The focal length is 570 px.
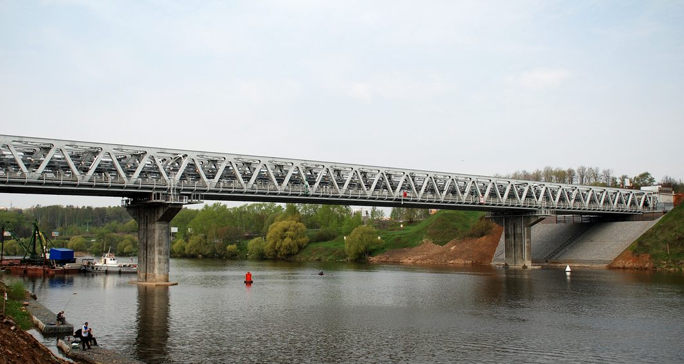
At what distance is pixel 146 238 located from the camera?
7506cm

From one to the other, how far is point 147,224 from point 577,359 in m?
59.4

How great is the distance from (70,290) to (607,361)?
58238 millimetres

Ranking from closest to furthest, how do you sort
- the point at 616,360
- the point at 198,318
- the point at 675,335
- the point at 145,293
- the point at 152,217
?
the point at 616,360, the point at 675,335, the point at 198,318, the point at 145,293, the point at 152,217

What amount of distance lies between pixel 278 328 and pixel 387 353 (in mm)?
10815

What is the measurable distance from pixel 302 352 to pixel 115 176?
56552 millimetres

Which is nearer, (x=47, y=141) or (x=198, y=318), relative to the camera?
(x=198, y=318)

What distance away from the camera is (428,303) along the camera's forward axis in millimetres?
54344

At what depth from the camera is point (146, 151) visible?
7388 centimetres

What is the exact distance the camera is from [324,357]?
1211 inches

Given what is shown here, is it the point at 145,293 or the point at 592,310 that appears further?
the point at 145,293

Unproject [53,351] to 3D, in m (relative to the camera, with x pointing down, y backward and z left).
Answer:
(8.85, -29.92, 15.04)

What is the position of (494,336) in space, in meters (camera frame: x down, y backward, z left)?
(9.94, -37.00, -9.86)

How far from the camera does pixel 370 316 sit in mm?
46562

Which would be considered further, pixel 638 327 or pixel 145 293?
pixel 145 293

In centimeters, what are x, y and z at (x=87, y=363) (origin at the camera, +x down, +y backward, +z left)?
(866, -2748, 1220)

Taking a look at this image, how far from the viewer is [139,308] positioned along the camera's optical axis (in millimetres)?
50156

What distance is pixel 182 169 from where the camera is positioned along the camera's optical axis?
75.1 meters

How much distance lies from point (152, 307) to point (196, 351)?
21.2 meters

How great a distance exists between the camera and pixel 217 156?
7944cm

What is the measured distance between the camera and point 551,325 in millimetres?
41156

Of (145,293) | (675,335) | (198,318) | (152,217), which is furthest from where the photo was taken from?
(152,217)

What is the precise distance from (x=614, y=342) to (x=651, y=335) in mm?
4033
